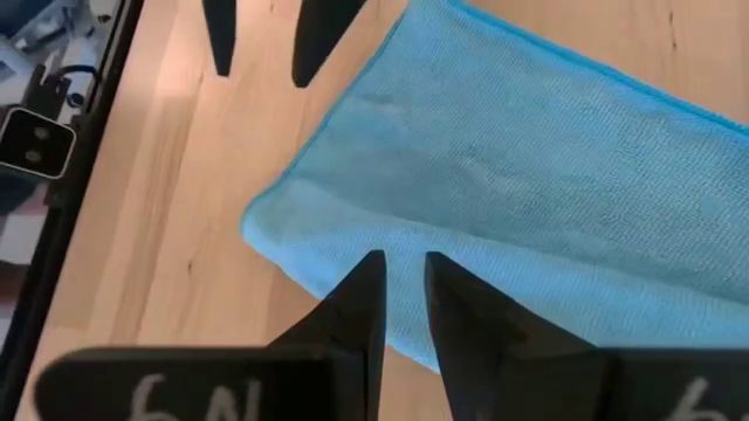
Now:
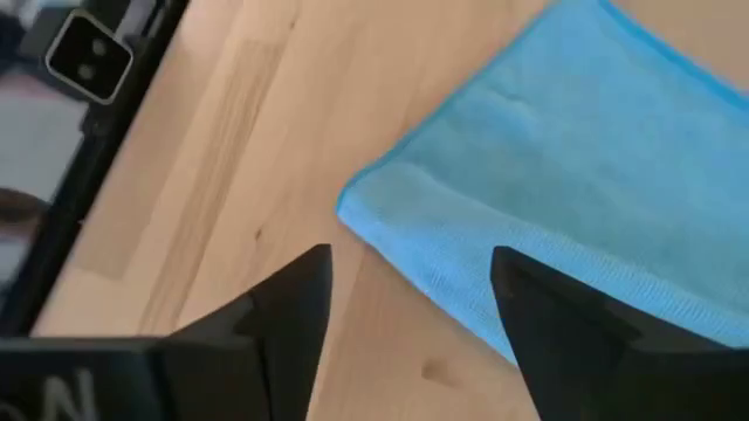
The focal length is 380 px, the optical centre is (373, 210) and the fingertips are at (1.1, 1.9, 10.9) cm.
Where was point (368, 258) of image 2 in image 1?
[277, 277]
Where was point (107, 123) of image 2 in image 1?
[64, 194]
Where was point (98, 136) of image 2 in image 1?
[60, 206]
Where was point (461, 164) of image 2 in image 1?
[343, 172]
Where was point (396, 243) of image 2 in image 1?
[289, 257]
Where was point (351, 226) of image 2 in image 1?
[254, 248]
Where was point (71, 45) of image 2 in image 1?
[15, 135]
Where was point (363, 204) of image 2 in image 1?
[259, 225]
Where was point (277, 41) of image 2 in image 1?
[191, 94]
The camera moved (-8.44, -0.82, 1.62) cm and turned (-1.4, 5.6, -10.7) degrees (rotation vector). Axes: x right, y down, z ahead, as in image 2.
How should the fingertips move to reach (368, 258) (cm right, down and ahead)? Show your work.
Same point in image 1: (277, 277)
Lens distortion: small
Without the rotation = (277, 277) rotated by (1.4, -5.6, 10.7) degrees = (227, 246)
Parallax in x = 227 - 368 = -141 px
Pixels from centre = 227 - 373 = -146 px
Depth = (focal length * move right - pixels from centre * move ahead) / parallax = (380 * (-8.44) - (-146) * 1.62) / (-141) = (-3207.2 - (-236.52)) / (-141) = -2970.68 / (-141) = 21.1 cm
Right of the camera = (x - centre x) * depth / focal length = (368 - 373) * 21.1 / 380 = -0.3 cm
Down from the camera = (y - centre y) * depth / focal length = (258 - 210) * 21.1 / 380 = 2.7 cm
Offset = (right, down, depth) - fingertips = (-0.3, 2.7, 21.1) - (1.1, 1.9, 10.9) = (-1.4, 0.8, 10.2) cm
Between the fingers? no
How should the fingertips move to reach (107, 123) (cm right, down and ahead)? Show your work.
Same point in image 1: (64, 194)
Lens distortion: small
Without the rotation = (64, 194) rotated by (1.4, -5.6, 10.7) degrees = (6, 117)
Parallax in x = 6 - 107 = -101 px
Pixels from centre = 6 - 373 = -367 px
Depth = (focal length * move right - pixels from centre * move ahead) / parallax = (380 * (-8.44) - (-367) * 1.62) / (-101) = (-3207.2 - (-594.54)) / (-101) = -2612.66 / (-101) = 25.9 cm
Right of the camera: about -18.4 cm
Down from the camera: about -6.1 cm
Offset = (right, down, depth) - fingertips = (-18.4, -6.1, 25.9) - (1.1, 1.9, 10.9) = (-19.5, -8.0, 15.0) cm
Between the fingers? no
